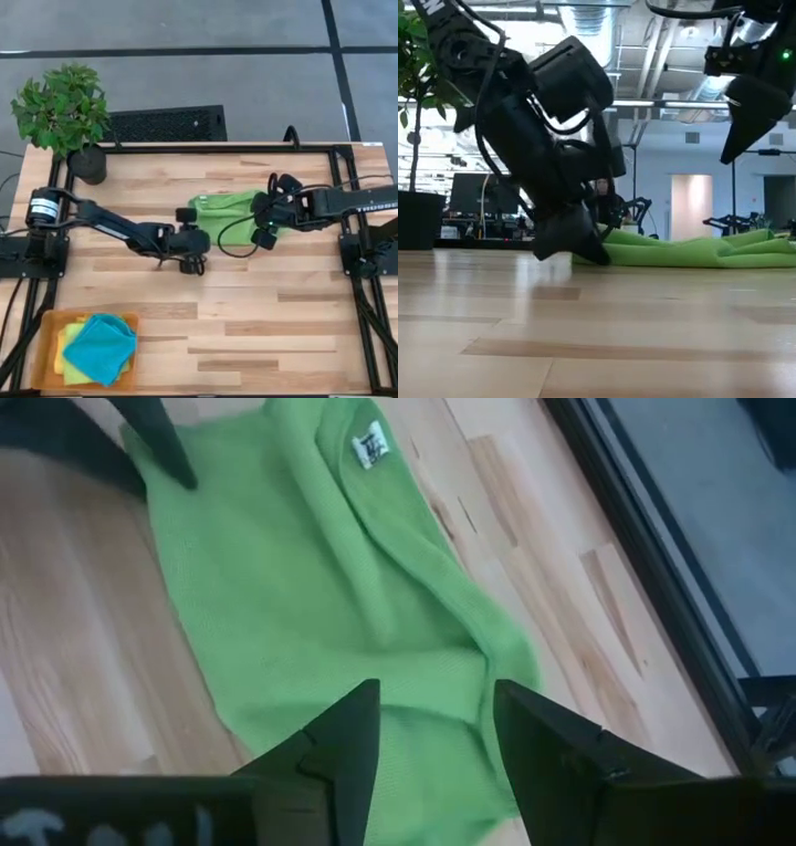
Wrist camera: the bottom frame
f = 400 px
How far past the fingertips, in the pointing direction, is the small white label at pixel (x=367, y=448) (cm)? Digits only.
19.6
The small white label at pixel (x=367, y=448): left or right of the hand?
left
